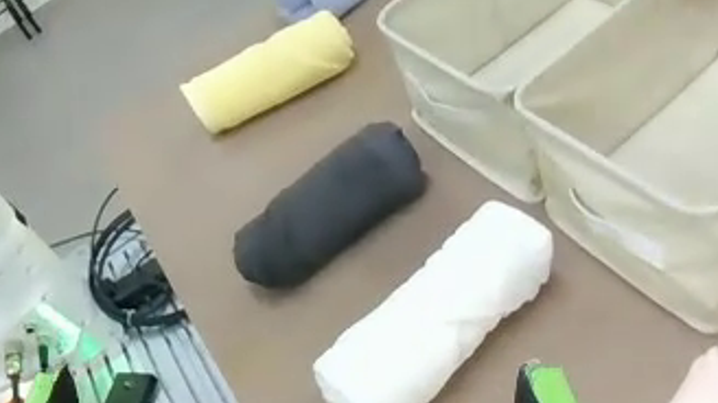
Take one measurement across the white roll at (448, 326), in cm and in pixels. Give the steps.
Real span ≈ 7.8 cm
Endpoints: (405, 283), (473, 351)
Span in pixels = √((473 - 405)² + (351 - 283)²) = 96 px
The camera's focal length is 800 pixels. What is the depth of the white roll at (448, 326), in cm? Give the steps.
Distance from the camera = focal length · real span / span in pixels = 800 · 7.8 / 96 = 65.0 cm
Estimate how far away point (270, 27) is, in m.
1.189
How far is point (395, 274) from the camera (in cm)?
74.2
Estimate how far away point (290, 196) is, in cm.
77.6
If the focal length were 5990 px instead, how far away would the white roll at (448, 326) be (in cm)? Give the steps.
Distance from the camera = focal length · real span / span in pixels = 5990 · 7.8 / 96 = 486.7 cm
